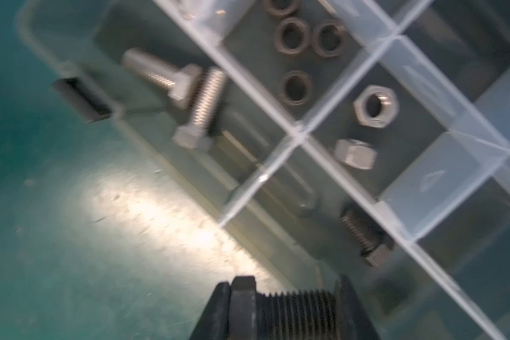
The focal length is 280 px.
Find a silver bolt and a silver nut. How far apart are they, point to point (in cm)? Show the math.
Silver bolt: pixel (177, 80), depth ≈ 16.7 cm
Silver nut: pixel (377, 101), depth ≈ 17.6 cm
Offset in the image plane ≈ 12.3 cm
Depth offset = 17.6 − 16.7 = 0.9 cm
Distance = √(offset in the image plane² + depth offset²) = √(12.3² + 0.9²) = 12.3 cm
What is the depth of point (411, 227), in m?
0.139
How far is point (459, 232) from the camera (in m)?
0.189
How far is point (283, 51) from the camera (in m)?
0.171
